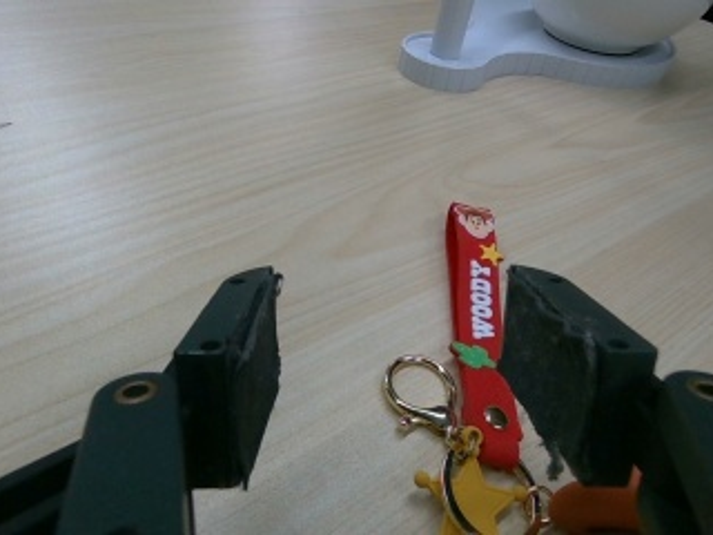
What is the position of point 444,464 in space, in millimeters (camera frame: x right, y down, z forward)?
(23, 53, 129)

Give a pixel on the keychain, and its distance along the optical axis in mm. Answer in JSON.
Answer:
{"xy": [477, 335], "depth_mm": 165}

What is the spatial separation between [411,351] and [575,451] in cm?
9.1

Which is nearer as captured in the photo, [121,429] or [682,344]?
[121,429]

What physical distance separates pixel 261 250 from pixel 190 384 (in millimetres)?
122

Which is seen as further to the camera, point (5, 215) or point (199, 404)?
point (5, 215)

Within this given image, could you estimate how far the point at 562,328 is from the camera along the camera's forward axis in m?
0.079

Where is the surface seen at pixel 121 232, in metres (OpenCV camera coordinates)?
(-0.091, -0.013, 0.186)

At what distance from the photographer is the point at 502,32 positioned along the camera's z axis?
1.147ft

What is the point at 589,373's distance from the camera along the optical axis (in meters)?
0.072

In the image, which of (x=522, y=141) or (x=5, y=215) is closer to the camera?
(x=5, y=215)

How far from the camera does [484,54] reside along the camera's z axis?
1.045ft

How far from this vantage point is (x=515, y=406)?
0.481 ft

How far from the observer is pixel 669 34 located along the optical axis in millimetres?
330

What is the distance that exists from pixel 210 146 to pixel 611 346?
0.209m

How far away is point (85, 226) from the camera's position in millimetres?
187

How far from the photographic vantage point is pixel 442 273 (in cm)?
19.3

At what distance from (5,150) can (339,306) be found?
169mm
